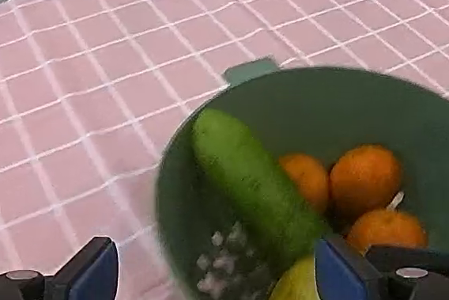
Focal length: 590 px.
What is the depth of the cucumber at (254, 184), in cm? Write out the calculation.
True span: about 3.0 cm
Endpoints: (231, 202), (279, 165)
Apparent span = sqrt((279 - 231)^2 + (202 - 165)^2) = 61 px
Depth = focal length * true span / apparent span = 590 * 3.0 / 61 = 29.0 cm
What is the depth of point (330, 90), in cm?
34.6
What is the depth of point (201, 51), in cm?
48.1
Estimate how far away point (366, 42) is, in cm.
49.4
